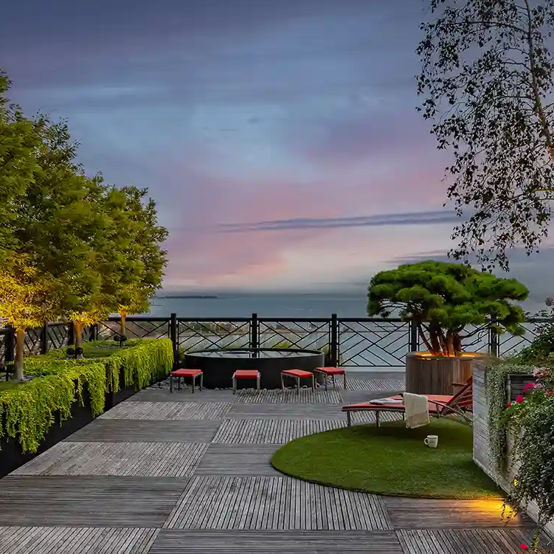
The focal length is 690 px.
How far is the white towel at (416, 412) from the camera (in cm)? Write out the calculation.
Edges: (415, 393), (415, 428)
Physical size ≈ 35.5 cm
Size in the image = 428 - 393 = 35 px
Distance from the camera = focal length * physical size / size in the image = 690 * 35.5 / 35 = 699.9 cm
